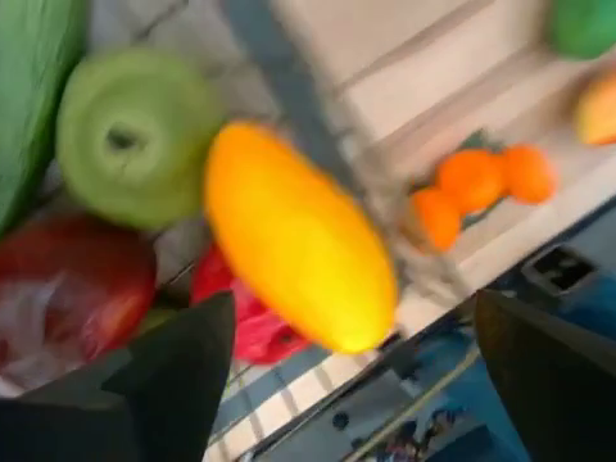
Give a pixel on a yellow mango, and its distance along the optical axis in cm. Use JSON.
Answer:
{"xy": [300, 238], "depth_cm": 15.5}

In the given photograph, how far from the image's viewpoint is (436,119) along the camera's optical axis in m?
0.28

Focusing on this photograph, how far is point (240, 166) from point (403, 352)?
0.900 feet

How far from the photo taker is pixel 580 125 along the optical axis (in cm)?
29.8

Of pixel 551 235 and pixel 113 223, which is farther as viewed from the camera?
pixel 551 235

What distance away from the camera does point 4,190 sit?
7.04 inches

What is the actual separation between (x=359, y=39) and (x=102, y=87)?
14.6cm

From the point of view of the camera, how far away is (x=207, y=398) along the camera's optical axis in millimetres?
86

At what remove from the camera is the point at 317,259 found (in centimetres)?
15.8

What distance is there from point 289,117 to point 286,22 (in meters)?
0.05

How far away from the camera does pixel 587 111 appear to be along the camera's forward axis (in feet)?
0.96

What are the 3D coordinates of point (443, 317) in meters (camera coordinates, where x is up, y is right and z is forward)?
(-0.079, 0.124, 0.378)

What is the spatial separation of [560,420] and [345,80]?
0.712 feet

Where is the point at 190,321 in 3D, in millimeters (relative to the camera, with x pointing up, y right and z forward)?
(-18, -23, 82)

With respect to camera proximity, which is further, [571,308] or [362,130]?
[571,308]

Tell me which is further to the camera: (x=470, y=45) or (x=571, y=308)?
(x=571, y=308)

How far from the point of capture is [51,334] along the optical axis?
0.561ft

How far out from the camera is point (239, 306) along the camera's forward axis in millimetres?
211
